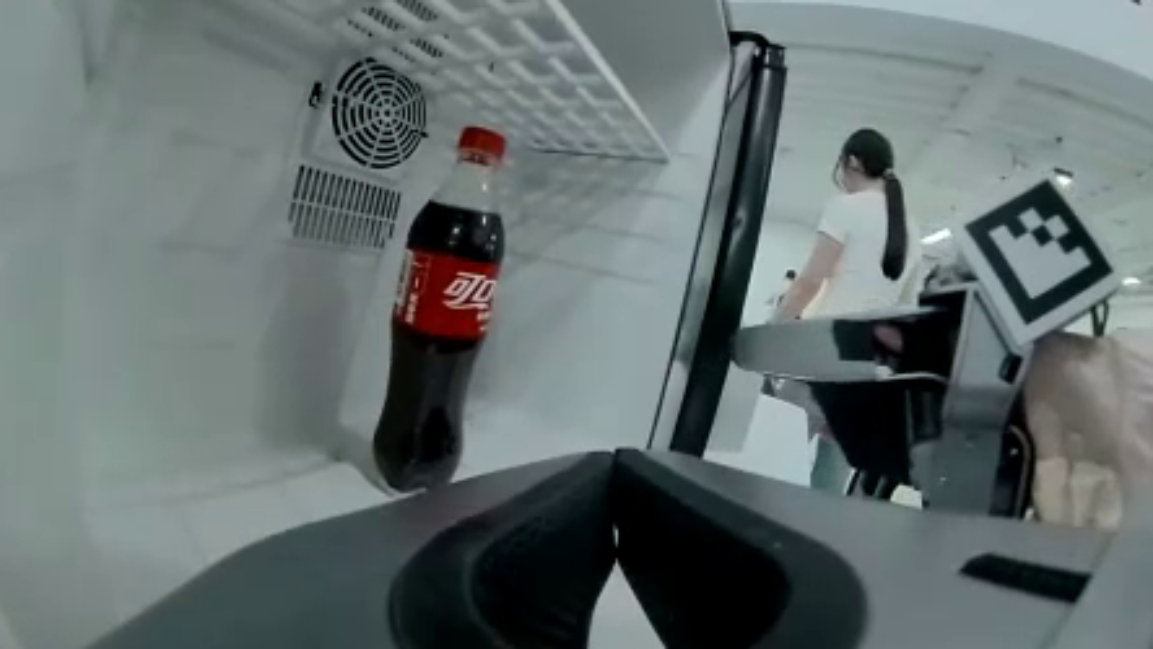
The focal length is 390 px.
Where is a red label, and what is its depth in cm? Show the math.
Pixel: (447, 294)
Opposite edges: (397, 288), (492, 304)
Apparent size = √((492 − 397)² + (304 − 288)²) = 96 px
Real size ≈ 5.8 cm
Distance = focal length × real size / apparent size = 390 × 5.8 / 96 = 23.6 cm
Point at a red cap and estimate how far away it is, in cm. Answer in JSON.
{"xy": [476, 141], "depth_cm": 23.2}
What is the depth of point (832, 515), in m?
0.066
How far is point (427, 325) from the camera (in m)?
0.218
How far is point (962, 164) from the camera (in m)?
2.797
